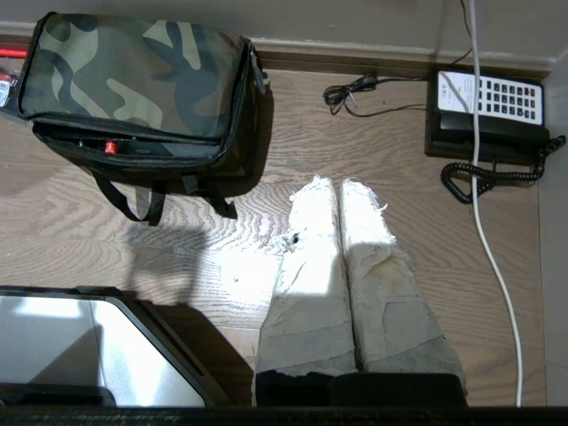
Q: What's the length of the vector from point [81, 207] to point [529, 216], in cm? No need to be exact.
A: 83 centimetres
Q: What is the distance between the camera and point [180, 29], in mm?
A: 583 millimetres
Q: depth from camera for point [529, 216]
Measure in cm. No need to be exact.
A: 68 centimetres
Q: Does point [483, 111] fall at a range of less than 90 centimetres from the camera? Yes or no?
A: Yes
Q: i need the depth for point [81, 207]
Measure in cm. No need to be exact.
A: 73 centimetres
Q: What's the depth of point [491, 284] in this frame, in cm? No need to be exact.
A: 67 centimetres
